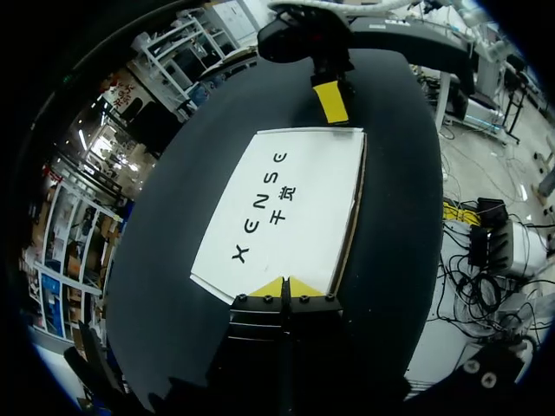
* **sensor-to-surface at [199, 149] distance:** 376 mm
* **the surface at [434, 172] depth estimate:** 157 mm
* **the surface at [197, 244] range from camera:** 248 mm
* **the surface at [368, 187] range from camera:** 185 mm
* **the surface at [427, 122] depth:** 184 mm
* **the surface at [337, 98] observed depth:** 144 mm
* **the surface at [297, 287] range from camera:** 93 mm
